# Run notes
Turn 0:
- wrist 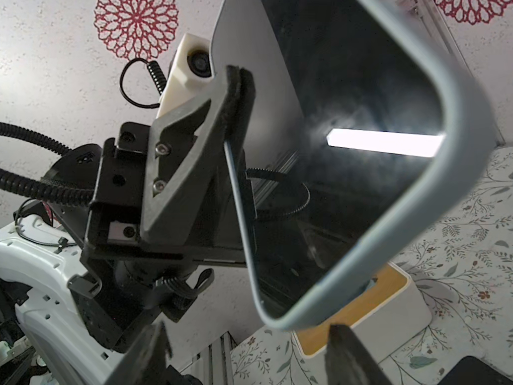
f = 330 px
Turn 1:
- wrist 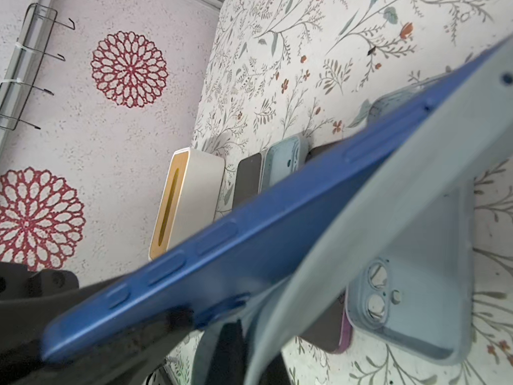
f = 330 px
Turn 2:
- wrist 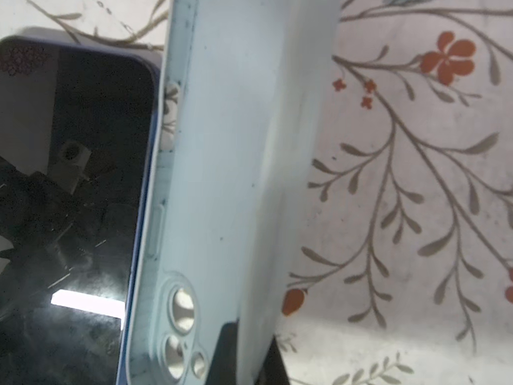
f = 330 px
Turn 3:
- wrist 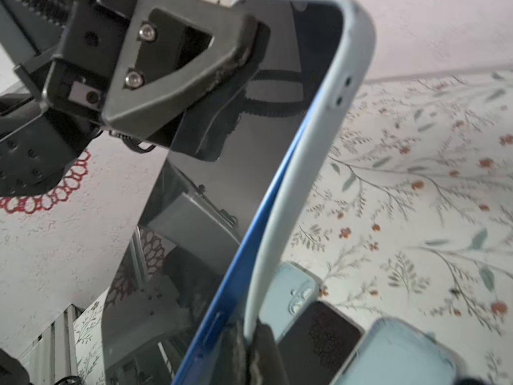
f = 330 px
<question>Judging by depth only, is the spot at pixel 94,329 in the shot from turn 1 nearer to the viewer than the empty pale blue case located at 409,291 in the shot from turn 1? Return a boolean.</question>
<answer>true</answer>
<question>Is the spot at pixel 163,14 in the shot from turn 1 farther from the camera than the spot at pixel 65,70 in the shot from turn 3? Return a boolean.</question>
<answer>true</answer>
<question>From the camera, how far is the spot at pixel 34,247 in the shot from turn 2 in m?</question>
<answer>0.139 metres</answer>
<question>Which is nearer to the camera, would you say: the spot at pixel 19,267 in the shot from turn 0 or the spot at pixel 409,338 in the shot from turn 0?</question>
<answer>the spot at pixel 19,267 in the shot from turn 0</answer>
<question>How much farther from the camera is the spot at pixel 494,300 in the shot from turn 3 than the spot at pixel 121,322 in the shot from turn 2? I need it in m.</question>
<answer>0.157 metres</answer>
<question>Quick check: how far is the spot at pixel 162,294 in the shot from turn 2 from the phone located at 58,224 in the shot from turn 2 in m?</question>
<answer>0.050 metres</answer>
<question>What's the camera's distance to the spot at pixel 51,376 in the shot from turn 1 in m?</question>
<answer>0.087 metres</answer>
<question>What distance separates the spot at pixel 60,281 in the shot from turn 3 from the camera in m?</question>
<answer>0.709 metres</answer>
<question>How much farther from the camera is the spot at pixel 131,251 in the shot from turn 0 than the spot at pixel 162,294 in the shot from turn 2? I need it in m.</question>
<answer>0.034 metres</answer>
